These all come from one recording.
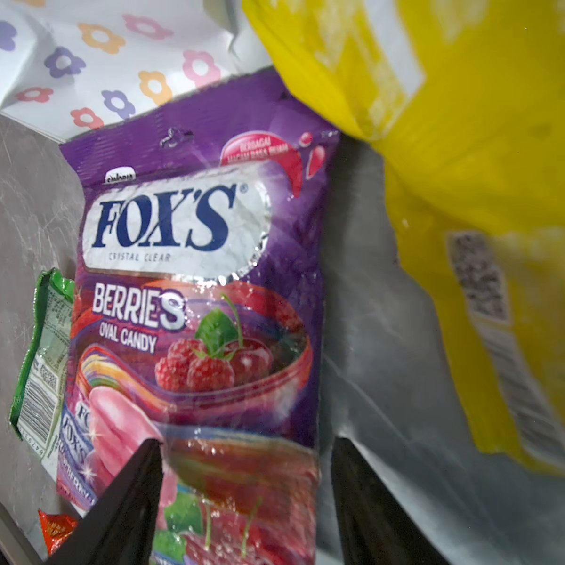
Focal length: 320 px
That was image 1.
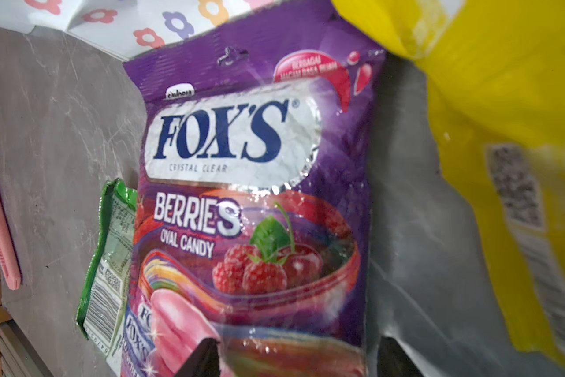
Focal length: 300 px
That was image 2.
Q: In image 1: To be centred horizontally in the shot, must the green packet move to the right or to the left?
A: Right.
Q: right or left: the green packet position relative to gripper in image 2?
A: Left.
